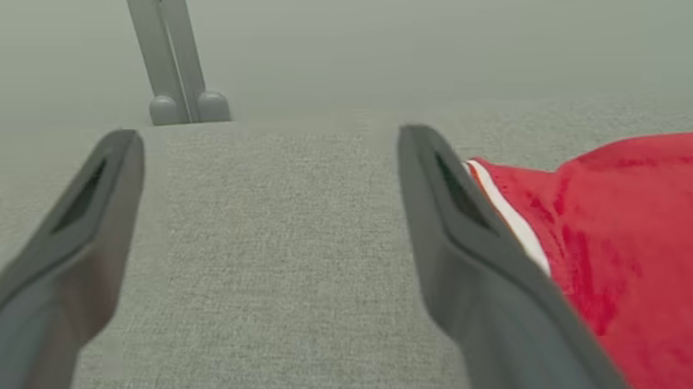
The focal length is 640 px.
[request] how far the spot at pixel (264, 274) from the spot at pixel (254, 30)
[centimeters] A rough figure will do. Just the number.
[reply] 51
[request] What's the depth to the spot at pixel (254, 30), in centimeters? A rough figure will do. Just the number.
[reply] 77
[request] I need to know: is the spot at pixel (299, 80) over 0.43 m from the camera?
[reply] Yes
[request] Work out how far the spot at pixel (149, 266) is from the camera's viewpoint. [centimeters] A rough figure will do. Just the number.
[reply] 34
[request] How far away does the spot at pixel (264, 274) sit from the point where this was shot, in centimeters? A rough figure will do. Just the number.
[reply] 33
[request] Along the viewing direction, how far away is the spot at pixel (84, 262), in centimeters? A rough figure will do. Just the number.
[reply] 8
